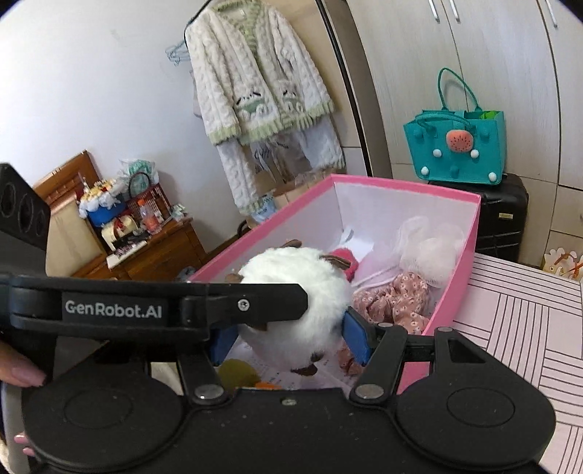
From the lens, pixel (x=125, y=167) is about 1210 millimeters away.
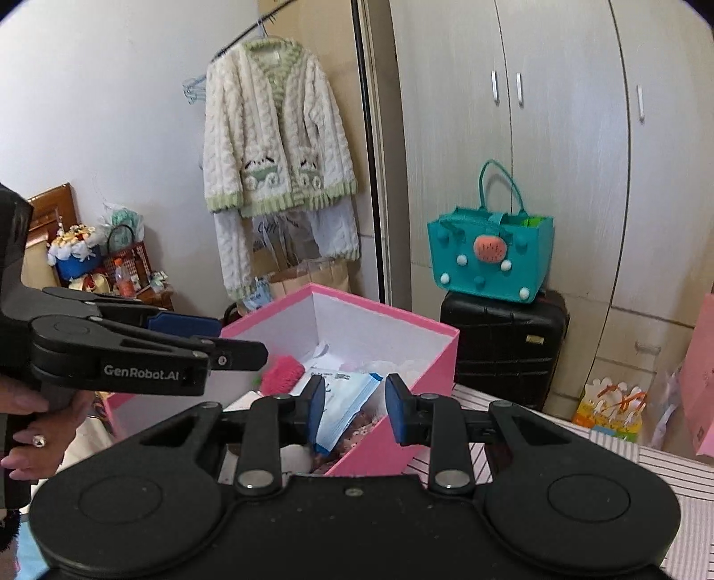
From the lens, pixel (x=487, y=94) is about 754 millimeters away.
